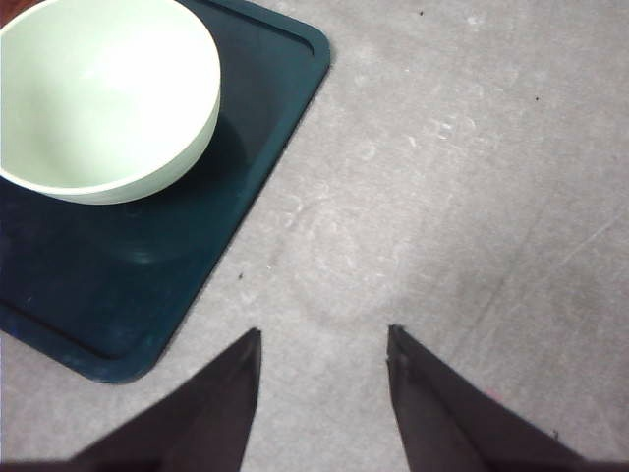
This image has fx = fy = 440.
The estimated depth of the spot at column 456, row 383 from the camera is 9.1 cm.
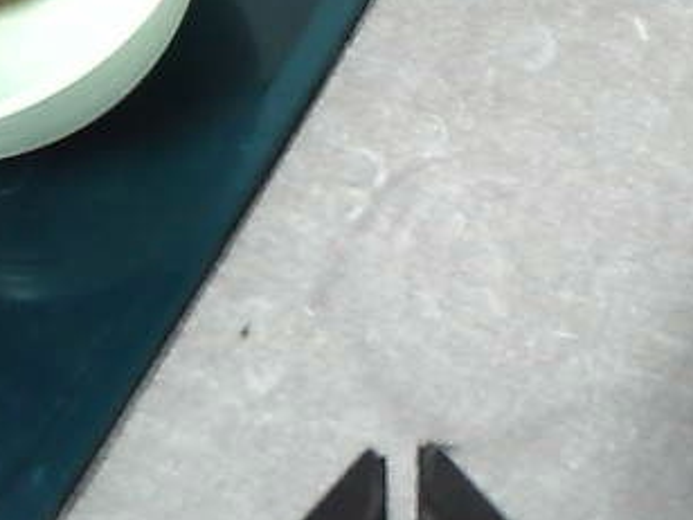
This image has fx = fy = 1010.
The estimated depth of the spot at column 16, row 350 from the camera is 26.8 cm.
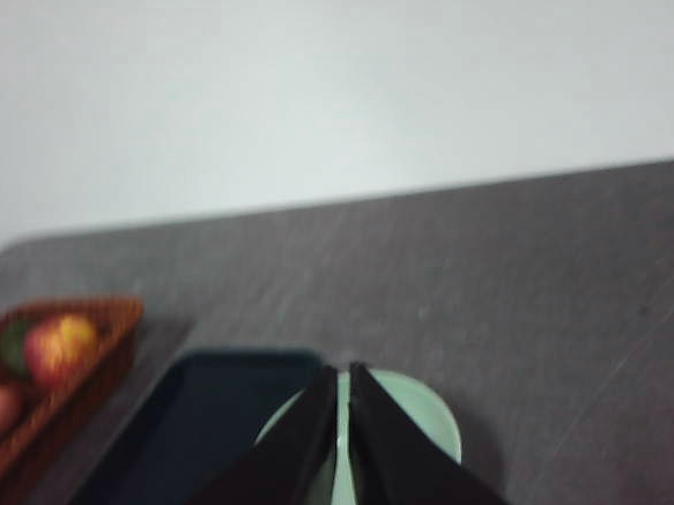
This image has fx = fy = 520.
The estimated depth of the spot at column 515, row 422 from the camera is 37.8 cm.
